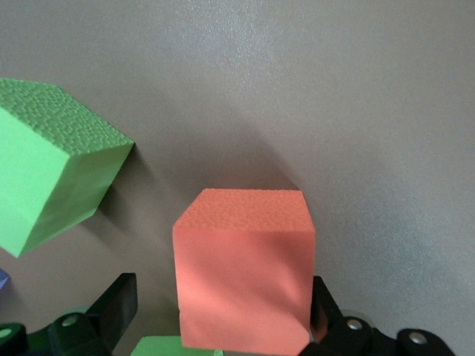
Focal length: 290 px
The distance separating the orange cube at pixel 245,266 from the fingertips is 2.2 inches.
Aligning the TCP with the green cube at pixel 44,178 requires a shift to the left.
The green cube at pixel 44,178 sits 4.5 inches from the camera.
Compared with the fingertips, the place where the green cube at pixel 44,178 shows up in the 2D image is higher.
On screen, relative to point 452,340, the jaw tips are higher.
